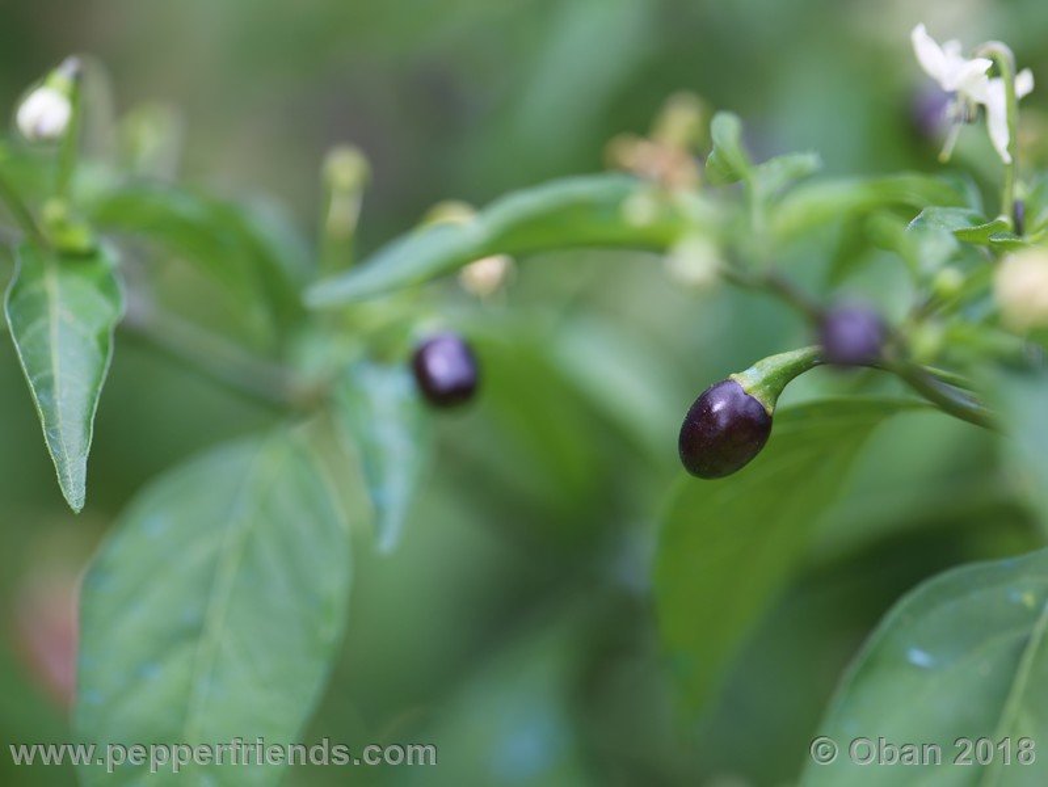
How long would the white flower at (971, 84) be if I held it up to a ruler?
Looks like 0.6 in.

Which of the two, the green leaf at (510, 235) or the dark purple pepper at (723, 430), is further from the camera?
The green leaf.

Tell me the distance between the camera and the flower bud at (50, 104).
Approximately 7.3 in.

